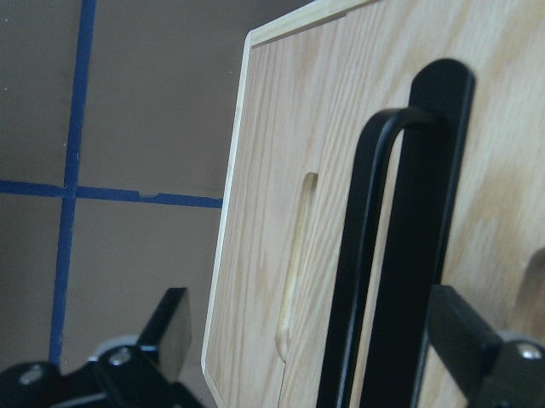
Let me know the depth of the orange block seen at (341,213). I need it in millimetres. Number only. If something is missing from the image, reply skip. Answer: skip
Would pixel (12,154) be more than 200 mm from the camera in this shot? Answer: yes
depth of pixel (12,188)
I need it in millimetres. Number only. Answer: 306
